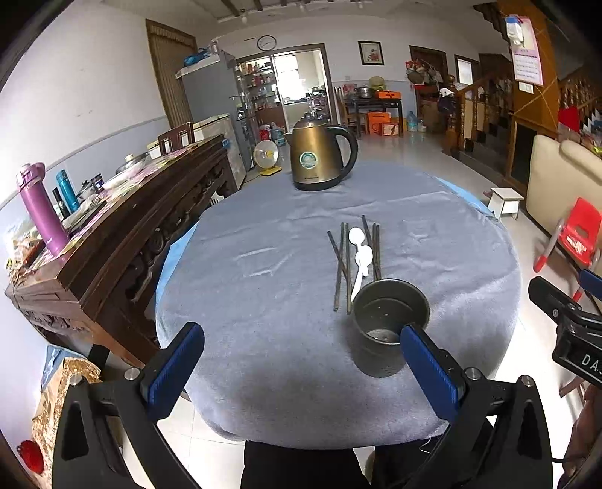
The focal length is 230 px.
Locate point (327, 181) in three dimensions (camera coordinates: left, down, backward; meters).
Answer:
(-0.082, -0.229, -0.662)

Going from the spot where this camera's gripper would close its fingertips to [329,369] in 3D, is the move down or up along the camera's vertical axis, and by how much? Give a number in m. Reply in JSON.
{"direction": "down", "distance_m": 0.109}

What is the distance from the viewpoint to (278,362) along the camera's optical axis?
0.957ft

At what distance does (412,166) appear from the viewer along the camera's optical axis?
2.324 m

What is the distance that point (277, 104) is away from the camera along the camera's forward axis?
12.791 ft

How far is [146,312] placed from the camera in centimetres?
43.4

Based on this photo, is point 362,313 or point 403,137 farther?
point 403,137

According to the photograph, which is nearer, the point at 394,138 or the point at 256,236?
the point at 256,236

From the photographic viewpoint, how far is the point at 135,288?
0.413 meters

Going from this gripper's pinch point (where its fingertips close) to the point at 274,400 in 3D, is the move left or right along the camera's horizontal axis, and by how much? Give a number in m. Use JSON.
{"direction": "left", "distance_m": 0.033}

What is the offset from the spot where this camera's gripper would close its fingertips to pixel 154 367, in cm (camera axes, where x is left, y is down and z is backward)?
(5.5, 0.6, 6.3)

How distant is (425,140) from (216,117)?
339.2cm

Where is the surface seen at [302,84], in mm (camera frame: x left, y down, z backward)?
(-44, -3608, -3794)

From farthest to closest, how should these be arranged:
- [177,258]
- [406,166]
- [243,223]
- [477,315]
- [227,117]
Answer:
[227,117] → [406,166] → [243,223] → [177,258] → [477,315]

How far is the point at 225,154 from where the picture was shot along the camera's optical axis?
39.63 inches

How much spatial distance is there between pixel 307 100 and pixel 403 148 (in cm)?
245.9

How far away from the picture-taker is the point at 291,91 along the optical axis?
392.4 cm

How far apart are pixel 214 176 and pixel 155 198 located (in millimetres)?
454

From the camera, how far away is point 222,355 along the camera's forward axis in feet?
1.013

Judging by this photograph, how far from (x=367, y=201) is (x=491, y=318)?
0.423 meters

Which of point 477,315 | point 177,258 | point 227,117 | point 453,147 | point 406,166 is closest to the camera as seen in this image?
point 477,315

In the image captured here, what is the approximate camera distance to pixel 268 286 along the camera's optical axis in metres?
0.406

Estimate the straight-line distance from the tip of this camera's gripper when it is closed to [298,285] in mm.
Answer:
266

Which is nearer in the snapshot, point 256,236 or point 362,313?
point 362,313

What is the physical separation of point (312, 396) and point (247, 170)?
3071mm

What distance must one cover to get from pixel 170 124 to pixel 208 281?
2553mm

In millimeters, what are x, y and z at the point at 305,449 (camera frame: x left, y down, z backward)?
(-6, 230, -207)
